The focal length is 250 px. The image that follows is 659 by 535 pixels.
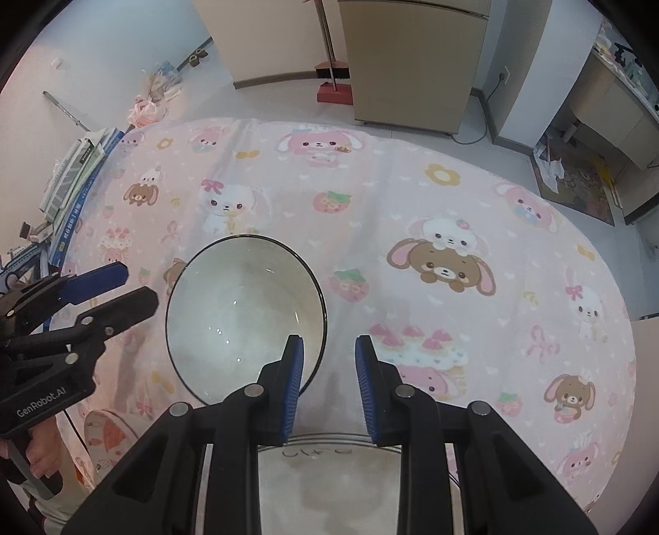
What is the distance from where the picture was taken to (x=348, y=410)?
0.178m

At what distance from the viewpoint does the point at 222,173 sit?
246 millimetres

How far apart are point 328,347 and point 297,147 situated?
0.666ft

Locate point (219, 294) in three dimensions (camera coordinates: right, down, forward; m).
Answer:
(-0.079, 0.012, 0.171)

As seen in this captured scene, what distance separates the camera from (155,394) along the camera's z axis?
0.200m

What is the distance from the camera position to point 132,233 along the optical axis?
0.845 ft

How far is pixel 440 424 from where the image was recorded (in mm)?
62

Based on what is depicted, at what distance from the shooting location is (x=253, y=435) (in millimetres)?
61

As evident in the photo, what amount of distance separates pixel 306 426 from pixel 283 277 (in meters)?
0.121

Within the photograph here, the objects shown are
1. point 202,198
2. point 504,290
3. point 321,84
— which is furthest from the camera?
point 321,84

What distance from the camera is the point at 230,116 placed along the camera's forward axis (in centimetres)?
127.4

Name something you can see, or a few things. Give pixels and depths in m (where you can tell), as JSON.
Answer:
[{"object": "pink patterned dish", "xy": [109, 436]}, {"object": "round table", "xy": [515, 194], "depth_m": 0.200}, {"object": "white bowl", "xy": [243, 313], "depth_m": 0.167}]

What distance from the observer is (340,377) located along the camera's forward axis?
0.186 metres

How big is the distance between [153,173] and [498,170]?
1.323 meters

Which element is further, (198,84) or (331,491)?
(198,84)

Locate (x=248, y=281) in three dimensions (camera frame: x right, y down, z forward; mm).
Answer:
(-55, 3, 168)

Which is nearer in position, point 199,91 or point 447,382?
point 447,382
